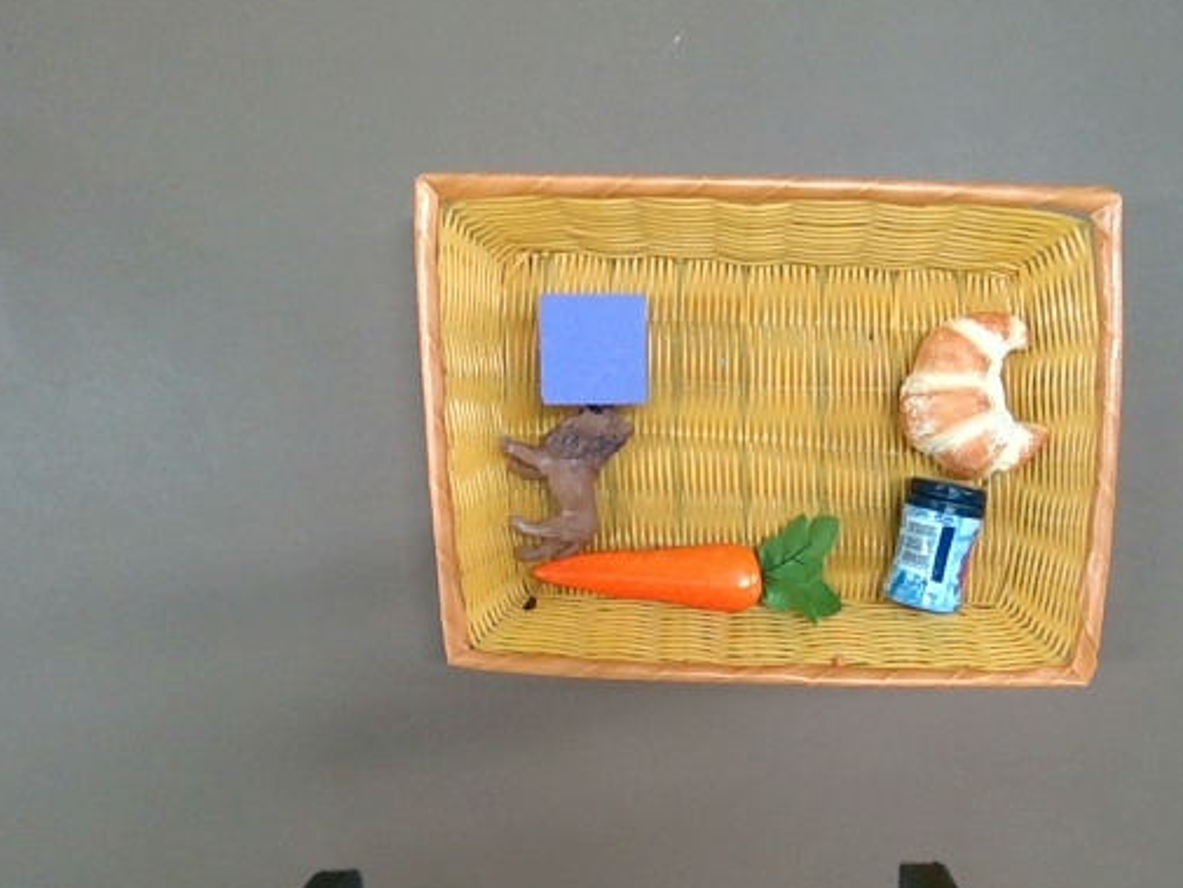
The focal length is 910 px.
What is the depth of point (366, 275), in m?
0.57
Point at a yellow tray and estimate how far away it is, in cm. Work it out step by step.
Position in the image: (762, 193)
Edges: (425, 424), (1118, 438)
Span in the image = √((1118 − 425)² + (438 − 424)²) = 693 px
True span ≈ 39.3 cm
Distance = focal length × true span / span in the image = 910 × 39.3 / 693 = 51.6 cm
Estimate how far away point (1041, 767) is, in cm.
61.5
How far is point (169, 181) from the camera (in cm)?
55.8
